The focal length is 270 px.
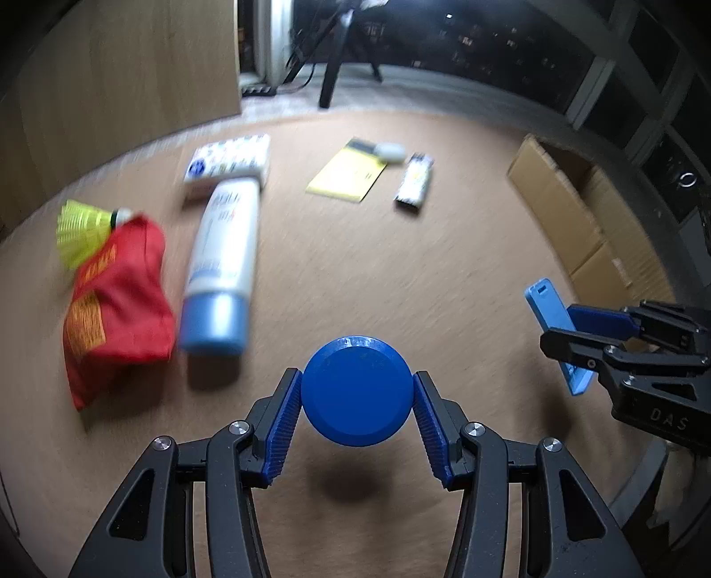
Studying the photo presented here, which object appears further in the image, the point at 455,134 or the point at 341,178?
the point at 455,134

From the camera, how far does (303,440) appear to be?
156 mm

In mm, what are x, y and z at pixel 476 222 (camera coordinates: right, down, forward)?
(124, -84, 257)

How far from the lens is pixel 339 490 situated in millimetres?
143

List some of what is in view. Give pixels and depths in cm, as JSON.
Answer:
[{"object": "blue round lid", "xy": [357, 391], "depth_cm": 10.6}]

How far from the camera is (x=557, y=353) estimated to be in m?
0.14

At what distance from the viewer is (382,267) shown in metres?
0.22

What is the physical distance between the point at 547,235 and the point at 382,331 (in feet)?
0.80

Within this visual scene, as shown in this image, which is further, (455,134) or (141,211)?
(455,134)

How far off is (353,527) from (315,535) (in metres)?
0.03

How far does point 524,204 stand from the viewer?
0.29m

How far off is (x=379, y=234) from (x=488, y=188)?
6.88 inches

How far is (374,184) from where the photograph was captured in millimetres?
263

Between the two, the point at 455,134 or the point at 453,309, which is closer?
the point at 453,309

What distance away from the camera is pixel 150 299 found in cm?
15.3

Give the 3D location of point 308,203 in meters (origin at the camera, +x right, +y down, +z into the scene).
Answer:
(-0.047, -0.093, 0.241)

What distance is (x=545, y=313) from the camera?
0.480 ft

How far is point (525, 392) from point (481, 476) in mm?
166
